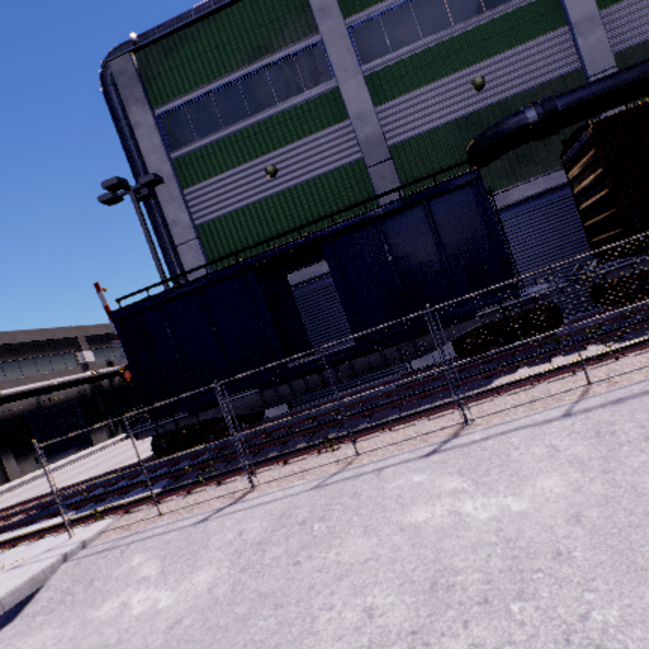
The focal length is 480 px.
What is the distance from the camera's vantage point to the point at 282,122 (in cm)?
1855

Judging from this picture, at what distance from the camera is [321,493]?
24.7 feet

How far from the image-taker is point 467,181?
1210 cm

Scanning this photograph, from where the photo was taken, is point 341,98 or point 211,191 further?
point 211,191

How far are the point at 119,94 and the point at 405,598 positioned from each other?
2231 cm

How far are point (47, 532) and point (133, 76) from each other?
647 inches

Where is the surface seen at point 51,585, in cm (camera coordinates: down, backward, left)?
(444, -855, 457)

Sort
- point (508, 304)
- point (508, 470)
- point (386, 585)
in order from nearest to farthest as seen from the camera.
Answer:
point (386, 585), point (508, 470), point (508, 304)

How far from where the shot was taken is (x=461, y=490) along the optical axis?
596 centimetres

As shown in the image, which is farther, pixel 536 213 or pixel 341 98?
pixel 341 98

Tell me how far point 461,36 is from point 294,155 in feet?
23.6

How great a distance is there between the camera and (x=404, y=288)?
41.7 ft

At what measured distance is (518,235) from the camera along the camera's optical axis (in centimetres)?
1688

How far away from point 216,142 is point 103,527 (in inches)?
563

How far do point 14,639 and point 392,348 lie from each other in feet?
30.7

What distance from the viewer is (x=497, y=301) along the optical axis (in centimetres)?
1210

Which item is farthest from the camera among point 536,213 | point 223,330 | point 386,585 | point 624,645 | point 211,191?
point 211,191

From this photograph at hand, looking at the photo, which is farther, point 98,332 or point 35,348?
point 98,332

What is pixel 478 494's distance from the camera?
5738 millimetres

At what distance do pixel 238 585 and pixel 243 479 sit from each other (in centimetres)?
377

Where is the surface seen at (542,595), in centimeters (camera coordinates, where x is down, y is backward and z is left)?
(221, -368, -179)

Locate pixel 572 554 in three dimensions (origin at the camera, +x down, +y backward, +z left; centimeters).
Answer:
(207, -403, -223)

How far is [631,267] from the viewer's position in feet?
37.5
